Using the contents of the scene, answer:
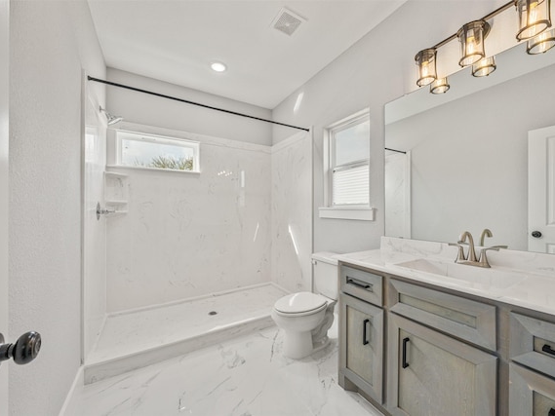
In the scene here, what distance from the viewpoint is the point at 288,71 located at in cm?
265

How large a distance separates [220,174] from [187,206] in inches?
22.1

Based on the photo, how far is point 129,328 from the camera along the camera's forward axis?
2.32 metres

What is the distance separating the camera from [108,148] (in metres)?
2.61

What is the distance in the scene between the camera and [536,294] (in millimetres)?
884

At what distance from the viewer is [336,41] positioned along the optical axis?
2184 millimetres

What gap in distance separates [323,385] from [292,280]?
56.4 inches

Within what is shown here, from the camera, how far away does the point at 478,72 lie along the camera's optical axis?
4.58 feet

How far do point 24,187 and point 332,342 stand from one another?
2.22 metres

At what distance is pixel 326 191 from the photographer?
2.56 m

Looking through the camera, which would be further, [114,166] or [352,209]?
[114,166]

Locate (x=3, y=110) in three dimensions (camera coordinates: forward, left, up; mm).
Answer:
(517, 543, 194)

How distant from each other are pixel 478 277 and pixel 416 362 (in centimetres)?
55

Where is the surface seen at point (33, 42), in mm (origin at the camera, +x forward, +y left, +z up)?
(1054, 987, 673)

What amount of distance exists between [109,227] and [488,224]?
314cm

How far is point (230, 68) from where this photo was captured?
2.62m

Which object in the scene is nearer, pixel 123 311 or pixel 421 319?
pixel 421 319

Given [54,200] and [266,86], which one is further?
[266,86]

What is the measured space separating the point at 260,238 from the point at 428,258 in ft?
7.43

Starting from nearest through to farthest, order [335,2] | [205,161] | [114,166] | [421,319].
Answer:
[421,319], [335,2], [114,166], [205,161]

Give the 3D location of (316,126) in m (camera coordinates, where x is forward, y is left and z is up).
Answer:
(2.66, -0.42, 0.87)

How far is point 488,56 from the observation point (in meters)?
1.37

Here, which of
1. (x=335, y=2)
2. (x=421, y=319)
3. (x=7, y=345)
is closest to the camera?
(x=7, y=345)
